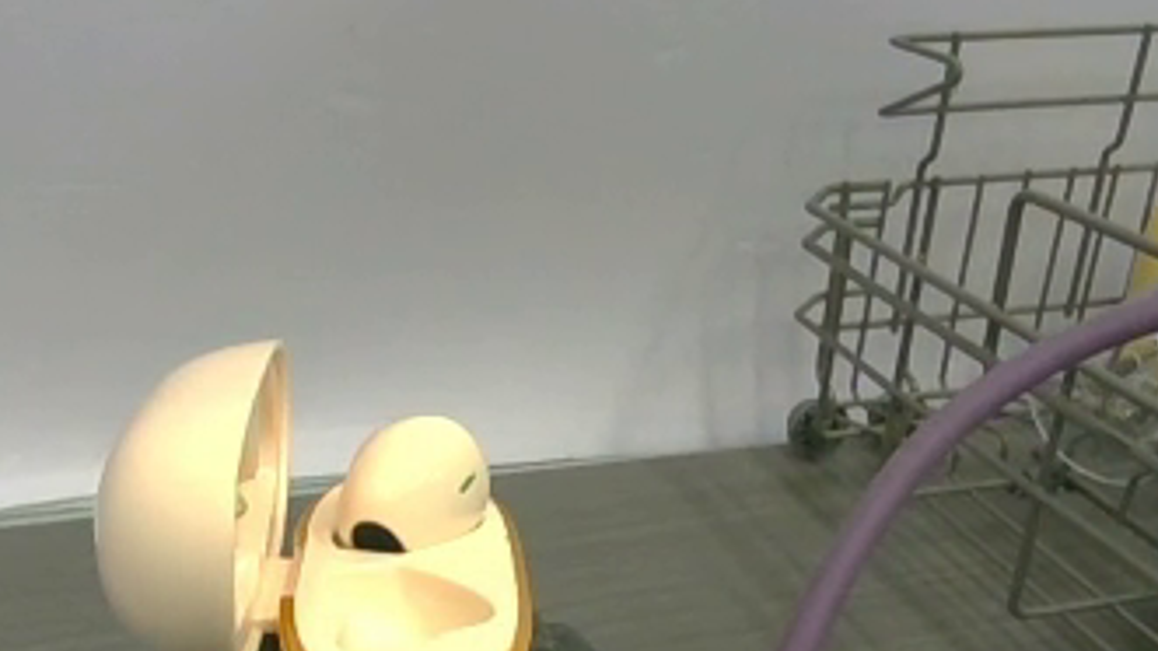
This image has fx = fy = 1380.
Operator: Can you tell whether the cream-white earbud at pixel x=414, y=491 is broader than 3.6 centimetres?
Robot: Nope.
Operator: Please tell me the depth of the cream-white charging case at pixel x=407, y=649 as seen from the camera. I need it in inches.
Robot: 4.7 inches, roughly.
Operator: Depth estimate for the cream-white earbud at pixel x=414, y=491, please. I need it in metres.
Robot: Roughly 0.137 metres from the viewpoint.
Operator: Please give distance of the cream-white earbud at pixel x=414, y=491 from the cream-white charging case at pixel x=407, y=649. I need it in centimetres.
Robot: That's roughly 2.3 centimetres.
